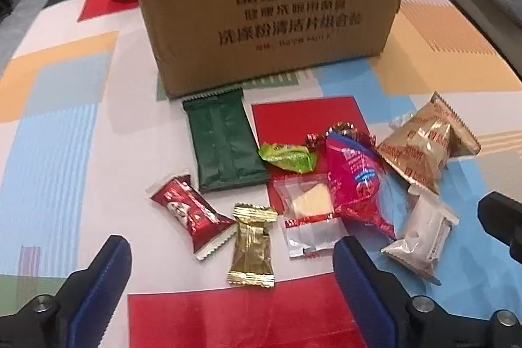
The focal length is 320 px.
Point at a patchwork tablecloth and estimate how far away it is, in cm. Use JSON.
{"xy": [47, 135], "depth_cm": 27.5}
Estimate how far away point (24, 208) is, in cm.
23.2
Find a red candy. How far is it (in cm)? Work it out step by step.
Location: (191, 212)
Opposite edges: (167, 180), (221, 246)
Apparent size = sqrt((221 - 167)^2 + (246 - 180)^2) = 85 px
Real size ≈ 5.8 cm
Depth = focal length * real size / apparent size = 320 * 5.8 / 85 = 21.8 cm
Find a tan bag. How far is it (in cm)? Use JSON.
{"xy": [424, 141], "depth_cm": 20.9}
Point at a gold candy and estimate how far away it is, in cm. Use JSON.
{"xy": [253, 244], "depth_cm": 20.0}
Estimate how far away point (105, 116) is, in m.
0.282
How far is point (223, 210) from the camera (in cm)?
22.6
